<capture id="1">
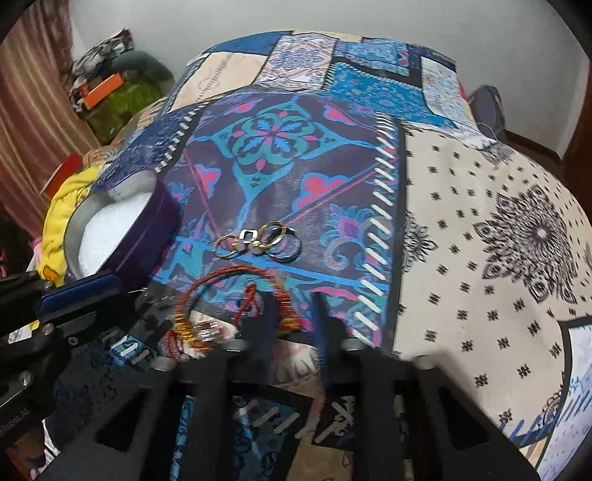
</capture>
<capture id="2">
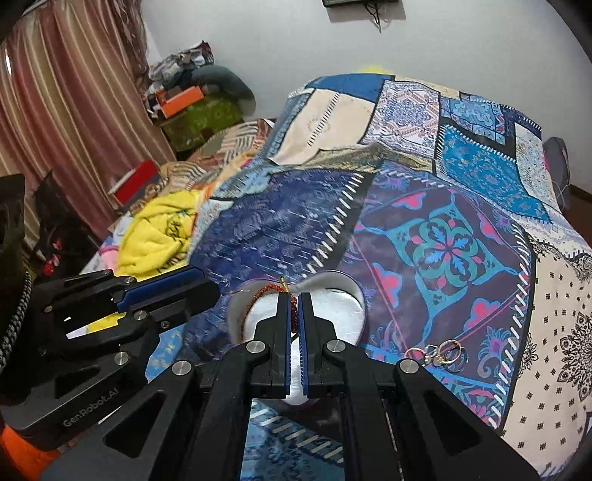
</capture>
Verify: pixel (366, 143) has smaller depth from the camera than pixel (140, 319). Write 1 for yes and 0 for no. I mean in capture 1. 0
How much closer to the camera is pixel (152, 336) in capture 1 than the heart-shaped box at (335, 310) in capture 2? 50 millimetres
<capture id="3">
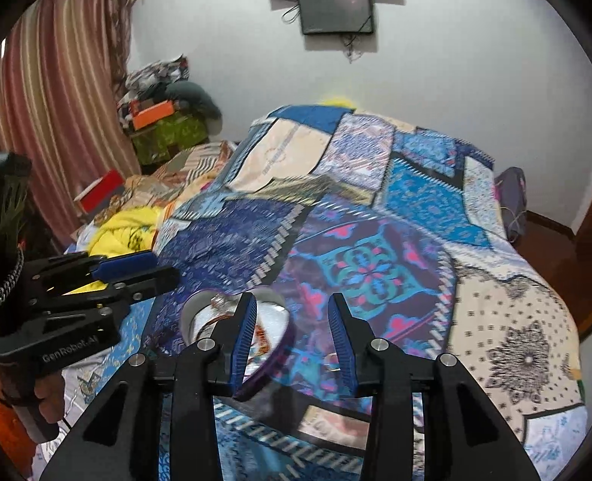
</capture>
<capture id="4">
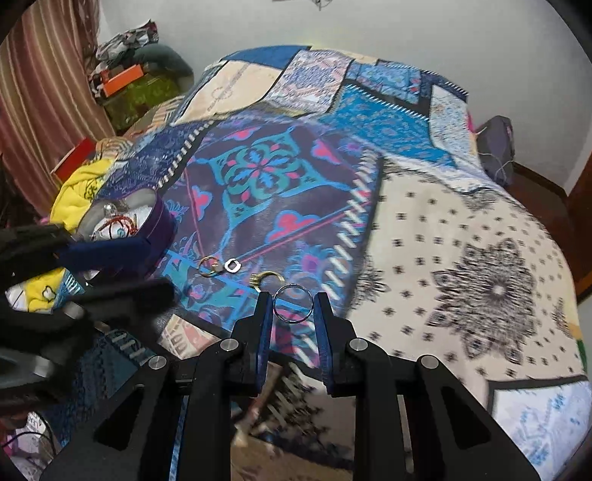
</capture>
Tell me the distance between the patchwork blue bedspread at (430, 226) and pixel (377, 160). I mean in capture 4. 86 millimetres
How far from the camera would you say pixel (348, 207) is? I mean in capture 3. 323 millimetres
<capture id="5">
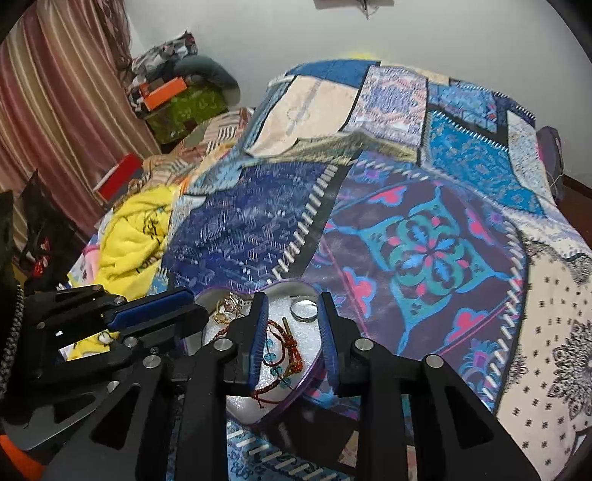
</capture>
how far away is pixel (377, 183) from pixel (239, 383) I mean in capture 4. 180 millimetres
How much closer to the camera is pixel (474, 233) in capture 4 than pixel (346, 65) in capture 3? 878 millimetres
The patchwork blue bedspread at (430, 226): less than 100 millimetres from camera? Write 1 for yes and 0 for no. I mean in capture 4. 0
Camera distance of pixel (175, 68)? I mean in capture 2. 1122 millimetres
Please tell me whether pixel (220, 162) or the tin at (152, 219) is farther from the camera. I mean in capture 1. pixel (220, 162)
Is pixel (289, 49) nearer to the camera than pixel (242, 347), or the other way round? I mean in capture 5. pixel (242, 347)
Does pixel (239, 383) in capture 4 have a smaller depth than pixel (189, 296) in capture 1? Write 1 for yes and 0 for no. 1
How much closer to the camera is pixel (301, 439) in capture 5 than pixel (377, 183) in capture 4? 75 millimetres
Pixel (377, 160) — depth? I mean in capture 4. 213 millimetres
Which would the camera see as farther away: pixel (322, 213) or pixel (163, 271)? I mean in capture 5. pixel (163, 271)
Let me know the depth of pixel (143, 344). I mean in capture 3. 226 millimetres
